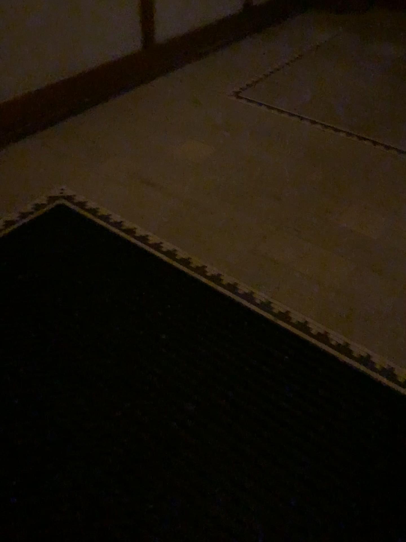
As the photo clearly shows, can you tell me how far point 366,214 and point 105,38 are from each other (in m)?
1.92

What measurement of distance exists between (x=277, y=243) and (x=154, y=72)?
1926 millimetres

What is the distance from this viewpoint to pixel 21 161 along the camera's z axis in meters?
2.40

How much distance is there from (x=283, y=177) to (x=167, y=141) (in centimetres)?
71

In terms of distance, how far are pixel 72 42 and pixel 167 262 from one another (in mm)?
1613

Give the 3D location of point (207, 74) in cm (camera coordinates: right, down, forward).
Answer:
(4, -143, 338)

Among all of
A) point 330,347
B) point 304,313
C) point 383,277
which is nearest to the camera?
point 330,347

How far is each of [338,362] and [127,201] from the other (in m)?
1.22

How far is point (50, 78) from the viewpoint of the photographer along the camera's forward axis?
8.53ft

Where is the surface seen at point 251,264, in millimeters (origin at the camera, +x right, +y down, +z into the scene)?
(208, -3, 1886)

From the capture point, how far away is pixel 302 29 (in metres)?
4.21

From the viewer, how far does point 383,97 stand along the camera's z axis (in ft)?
10.5

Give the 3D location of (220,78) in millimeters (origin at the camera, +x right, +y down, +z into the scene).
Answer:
(131, -1380, 3326)

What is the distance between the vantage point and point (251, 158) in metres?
2.51

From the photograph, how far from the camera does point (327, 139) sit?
2.71 metres

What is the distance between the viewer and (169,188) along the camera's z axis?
2262 millimetres

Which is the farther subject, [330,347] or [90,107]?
[90,107]

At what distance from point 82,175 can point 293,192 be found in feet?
3.56

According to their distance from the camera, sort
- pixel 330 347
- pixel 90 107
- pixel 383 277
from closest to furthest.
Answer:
pixel 330 347
pixel 383 277
pixel 90 107

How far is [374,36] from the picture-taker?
4184 millimetres

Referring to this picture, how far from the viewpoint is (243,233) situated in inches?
80.5

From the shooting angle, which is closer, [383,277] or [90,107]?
[383,277]

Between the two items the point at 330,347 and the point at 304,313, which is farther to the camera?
the point at 304,313
